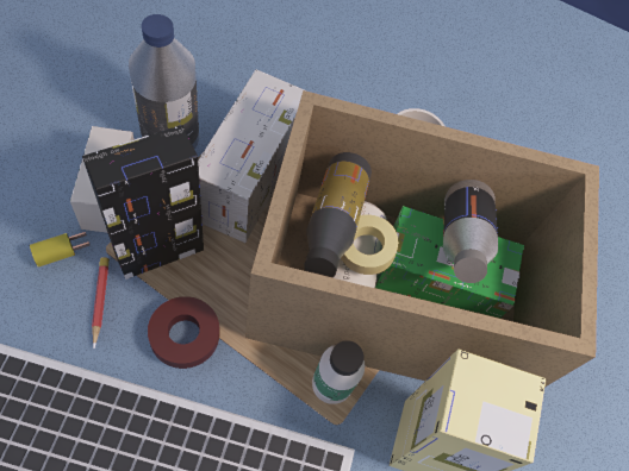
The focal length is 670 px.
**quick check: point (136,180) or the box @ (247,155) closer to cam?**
point (136,180)

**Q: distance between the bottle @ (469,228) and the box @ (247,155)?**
23.9 cm

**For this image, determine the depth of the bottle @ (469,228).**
62.2 cm

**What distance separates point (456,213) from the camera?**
64.8 cm

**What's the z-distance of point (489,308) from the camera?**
69.7 cm

